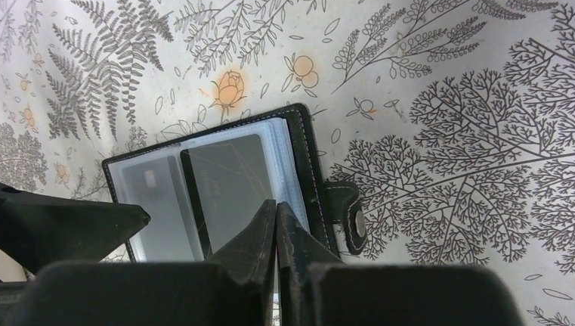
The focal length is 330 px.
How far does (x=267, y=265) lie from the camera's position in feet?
0.26

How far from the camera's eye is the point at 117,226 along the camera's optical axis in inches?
7.44

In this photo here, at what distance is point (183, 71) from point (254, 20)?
54mm

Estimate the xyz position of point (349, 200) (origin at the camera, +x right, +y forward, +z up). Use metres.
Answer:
(0.030, 0.159, -0.018)

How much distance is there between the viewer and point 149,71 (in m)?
0.20

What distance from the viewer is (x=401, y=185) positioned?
149 mm

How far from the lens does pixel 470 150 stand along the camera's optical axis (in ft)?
0.44

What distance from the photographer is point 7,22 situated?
0.862 ft

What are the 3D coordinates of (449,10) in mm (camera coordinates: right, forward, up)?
(64, 130, 60)

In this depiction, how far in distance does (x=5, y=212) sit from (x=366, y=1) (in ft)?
0.71

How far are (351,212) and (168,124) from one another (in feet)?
0.41

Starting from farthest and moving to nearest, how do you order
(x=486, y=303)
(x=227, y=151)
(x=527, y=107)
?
(x=227, y=151), (x=527, y=107), (x=486, y=303)

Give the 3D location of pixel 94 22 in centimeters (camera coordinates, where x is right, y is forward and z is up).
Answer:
(-13.2, 21.8, 9.6)

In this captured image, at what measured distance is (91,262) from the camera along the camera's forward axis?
33 mm

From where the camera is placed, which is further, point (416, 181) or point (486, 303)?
point (416, 181)

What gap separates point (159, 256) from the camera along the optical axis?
0.690 feet

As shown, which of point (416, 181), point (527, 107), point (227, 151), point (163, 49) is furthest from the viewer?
point (163, 49)

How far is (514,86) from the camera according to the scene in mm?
126

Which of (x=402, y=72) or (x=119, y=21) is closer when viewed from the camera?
(x=402, y=72)

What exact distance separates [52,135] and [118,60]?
103 millimetres

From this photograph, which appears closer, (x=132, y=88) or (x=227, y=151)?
(x=227, y=151)

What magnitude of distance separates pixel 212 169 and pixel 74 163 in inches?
5.92

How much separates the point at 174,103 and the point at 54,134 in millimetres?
136
